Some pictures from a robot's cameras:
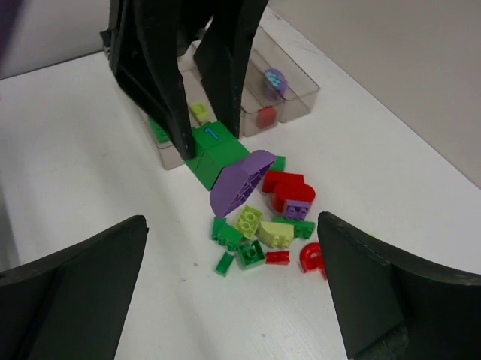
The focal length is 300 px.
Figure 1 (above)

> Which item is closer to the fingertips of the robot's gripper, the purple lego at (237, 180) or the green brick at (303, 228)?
purple lego
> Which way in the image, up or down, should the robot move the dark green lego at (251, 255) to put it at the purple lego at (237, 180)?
up
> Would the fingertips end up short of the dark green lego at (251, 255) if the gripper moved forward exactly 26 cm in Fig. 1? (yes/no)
no
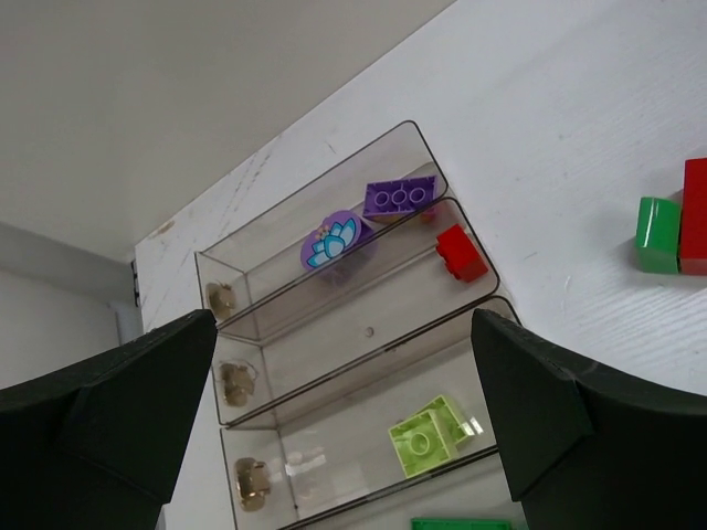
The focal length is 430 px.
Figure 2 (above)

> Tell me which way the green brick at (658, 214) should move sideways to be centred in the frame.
left
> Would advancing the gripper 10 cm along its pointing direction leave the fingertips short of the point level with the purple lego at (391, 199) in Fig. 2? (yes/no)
yes
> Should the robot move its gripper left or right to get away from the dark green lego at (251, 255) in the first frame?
left
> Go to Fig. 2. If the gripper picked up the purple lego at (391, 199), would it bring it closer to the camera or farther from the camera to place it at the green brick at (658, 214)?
closer
